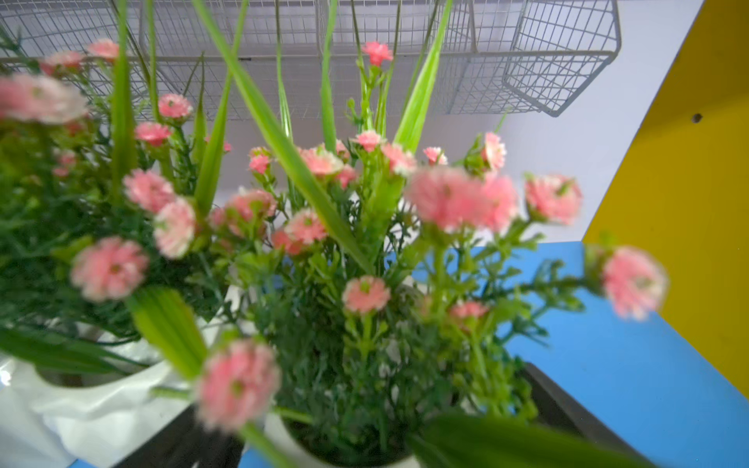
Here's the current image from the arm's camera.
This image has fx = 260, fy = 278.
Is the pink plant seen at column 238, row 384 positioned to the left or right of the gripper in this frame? left
